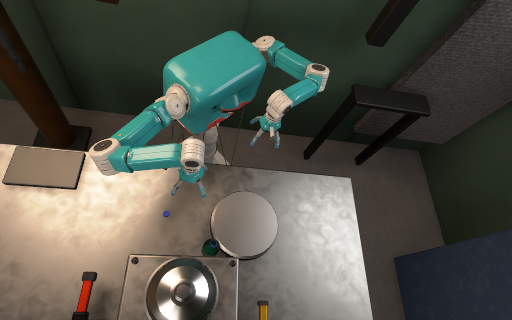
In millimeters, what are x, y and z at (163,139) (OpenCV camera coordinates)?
(-747, -166, 2431)

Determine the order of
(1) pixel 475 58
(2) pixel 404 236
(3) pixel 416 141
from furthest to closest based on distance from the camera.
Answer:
1. (3) pixel 416 141
2. (2) pixel 404 236
3. (1) pixel 475 58

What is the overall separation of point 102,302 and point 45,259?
276 mm

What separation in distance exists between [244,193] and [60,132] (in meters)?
1.44

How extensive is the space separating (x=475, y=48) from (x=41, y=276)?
7.887 ft

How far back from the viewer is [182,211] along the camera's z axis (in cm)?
135.2

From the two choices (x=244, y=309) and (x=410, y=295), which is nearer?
(x=244, y=309)

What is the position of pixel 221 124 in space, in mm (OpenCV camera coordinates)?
(-296, -305, 2586)

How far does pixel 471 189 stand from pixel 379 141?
0.82 meters

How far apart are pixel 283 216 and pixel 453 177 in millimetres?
1947

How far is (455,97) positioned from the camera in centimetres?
212.7

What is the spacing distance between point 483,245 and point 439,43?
3.871 ft

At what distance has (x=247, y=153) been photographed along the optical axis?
2.56 metres

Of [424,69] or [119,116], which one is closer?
[424,69]

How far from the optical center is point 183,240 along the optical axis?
129.9 cm

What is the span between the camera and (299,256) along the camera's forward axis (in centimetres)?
138.7

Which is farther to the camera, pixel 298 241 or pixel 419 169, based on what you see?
pixel 419 169

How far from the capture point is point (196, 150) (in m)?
0.86

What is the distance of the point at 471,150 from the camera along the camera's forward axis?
8.059 ft

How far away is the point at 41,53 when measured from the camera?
186.8cm

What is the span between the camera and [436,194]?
2757 millimetres

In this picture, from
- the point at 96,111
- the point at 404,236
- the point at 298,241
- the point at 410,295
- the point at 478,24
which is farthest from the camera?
the point at 404,236

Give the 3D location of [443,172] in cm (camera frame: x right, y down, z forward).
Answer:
(168.6, 11.2, 270.6)
